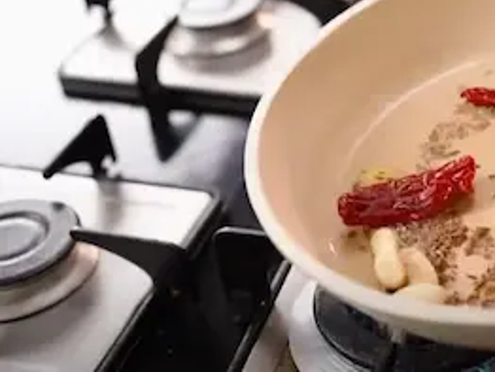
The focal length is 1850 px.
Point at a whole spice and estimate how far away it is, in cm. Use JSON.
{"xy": [409, 195], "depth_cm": 92.3}
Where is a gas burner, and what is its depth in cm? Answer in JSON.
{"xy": [220, 36], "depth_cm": 116.3}
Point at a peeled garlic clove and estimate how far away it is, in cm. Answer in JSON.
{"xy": [388, 259], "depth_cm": 88.5}
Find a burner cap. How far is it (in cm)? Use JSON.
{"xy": [218, 4], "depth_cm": 117.8}
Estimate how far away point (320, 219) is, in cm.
92.7
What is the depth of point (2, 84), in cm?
119.3
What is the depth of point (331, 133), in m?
0.98
